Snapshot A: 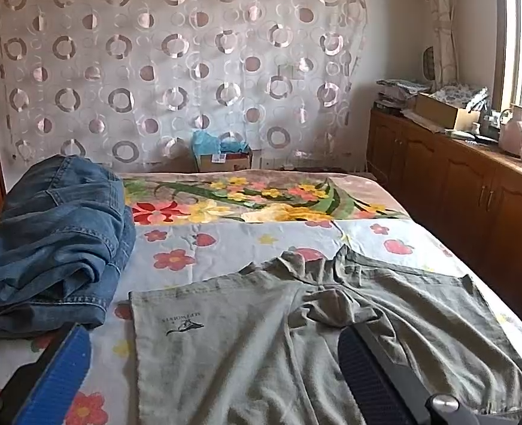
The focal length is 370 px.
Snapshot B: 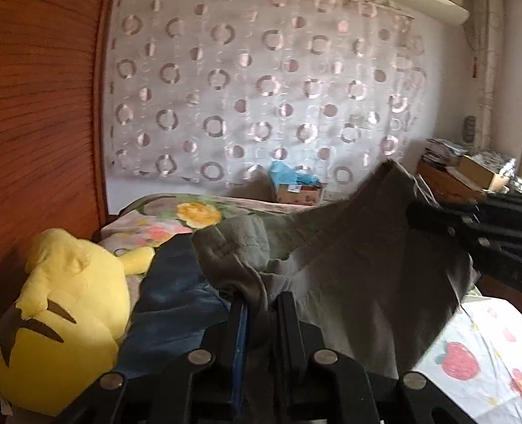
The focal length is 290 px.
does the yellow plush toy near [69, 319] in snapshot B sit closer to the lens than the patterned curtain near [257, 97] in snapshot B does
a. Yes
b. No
a

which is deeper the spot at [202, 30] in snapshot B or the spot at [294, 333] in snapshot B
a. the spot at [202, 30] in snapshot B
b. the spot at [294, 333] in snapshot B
a

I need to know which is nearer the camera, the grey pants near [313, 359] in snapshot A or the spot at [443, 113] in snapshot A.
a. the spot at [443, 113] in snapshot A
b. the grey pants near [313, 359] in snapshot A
b

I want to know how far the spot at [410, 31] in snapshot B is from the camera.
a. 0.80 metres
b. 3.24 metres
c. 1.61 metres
c

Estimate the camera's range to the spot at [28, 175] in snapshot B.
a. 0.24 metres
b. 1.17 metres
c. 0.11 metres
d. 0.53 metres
d

